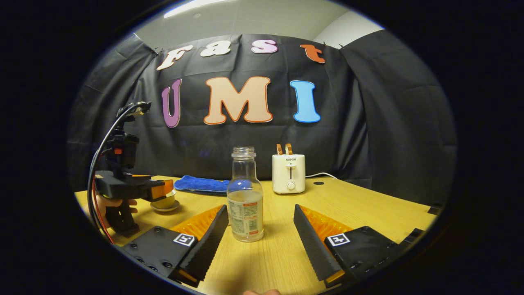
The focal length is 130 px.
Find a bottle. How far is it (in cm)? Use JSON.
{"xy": [245, 200], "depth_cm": 19.6}
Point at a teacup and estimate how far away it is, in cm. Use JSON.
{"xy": [165, 201], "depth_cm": 26.2}
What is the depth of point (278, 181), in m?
0.509
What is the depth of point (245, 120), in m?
0.705
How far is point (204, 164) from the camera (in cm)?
71.8
